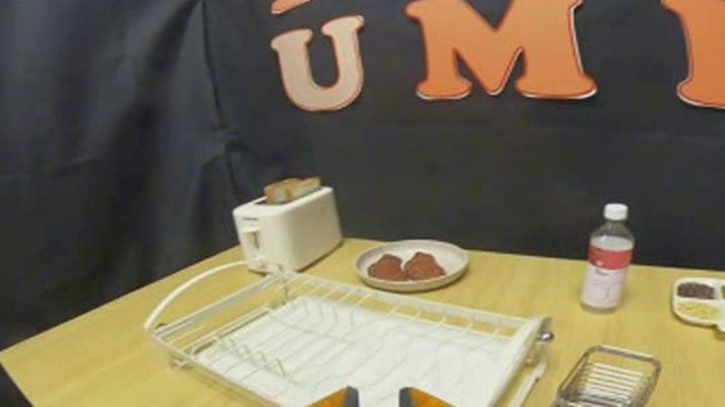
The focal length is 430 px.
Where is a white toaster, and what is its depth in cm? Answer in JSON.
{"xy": [288, 227], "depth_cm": 76.8}
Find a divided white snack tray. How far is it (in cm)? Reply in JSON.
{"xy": [720, 302], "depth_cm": 44.8}
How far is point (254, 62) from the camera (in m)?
1.091
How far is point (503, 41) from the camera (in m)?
0.710
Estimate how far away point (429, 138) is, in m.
0.884
